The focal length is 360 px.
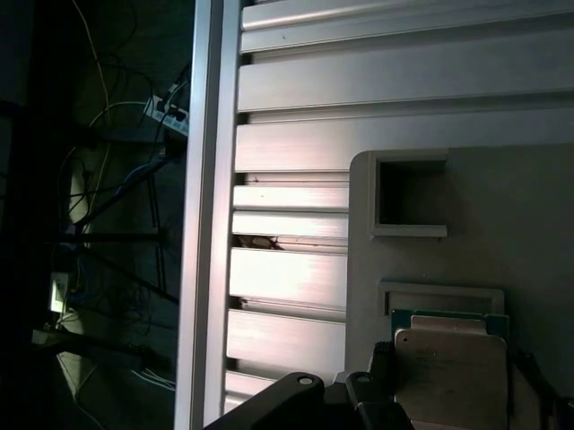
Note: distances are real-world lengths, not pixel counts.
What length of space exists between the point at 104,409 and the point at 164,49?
3.965ft

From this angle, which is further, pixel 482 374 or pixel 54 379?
pixel 54 379

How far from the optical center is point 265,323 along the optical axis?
23.0 cm

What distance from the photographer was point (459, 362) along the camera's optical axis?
13.1 centimetres

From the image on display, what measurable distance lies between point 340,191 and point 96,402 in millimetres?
1323

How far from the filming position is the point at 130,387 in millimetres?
1155

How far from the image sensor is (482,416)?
12.6 centimetres

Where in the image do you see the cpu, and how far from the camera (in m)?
(448, 382), 0.131 m

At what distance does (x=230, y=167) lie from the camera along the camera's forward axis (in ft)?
0.80

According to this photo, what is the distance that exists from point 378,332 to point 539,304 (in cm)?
7.7

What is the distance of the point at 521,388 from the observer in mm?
120

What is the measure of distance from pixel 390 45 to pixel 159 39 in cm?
116.4

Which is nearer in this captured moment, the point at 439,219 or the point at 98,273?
the point at 439,219

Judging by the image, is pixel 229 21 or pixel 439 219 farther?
pixel 229 21

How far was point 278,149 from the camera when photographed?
0.759 ft

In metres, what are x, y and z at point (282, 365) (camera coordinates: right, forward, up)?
(-0.003, 0.225, -0.093)

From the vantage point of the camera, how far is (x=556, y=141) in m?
0.18

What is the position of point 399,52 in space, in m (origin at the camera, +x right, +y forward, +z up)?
(0.066, 0.207, 0.099)
